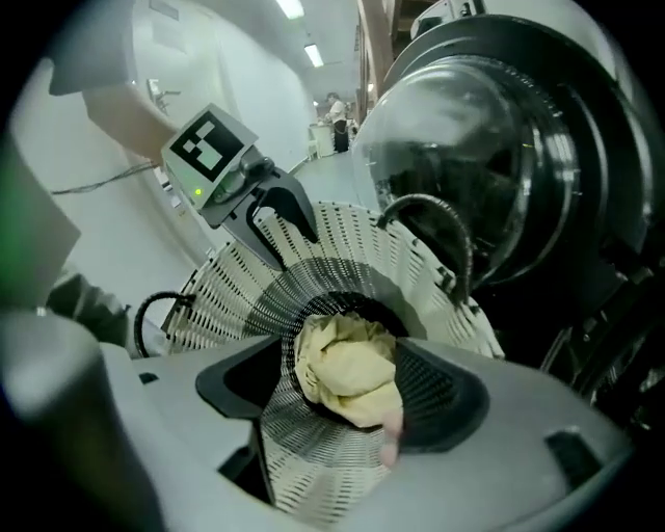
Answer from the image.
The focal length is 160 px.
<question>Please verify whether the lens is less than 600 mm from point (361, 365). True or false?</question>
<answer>True.</answer>
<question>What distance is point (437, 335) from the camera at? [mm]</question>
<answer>191 mm.</answer>
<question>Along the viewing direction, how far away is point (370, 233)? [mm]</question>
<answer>267 mm.</answer>
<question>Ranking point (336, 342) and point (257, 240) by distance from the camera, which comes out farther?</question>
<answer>Point (336, 342).</answer>
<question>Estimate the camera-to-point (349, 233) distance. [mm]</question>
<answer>306 mm.</answer>
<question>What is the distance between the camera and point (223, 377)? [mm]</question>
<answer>40 mm.</answer>
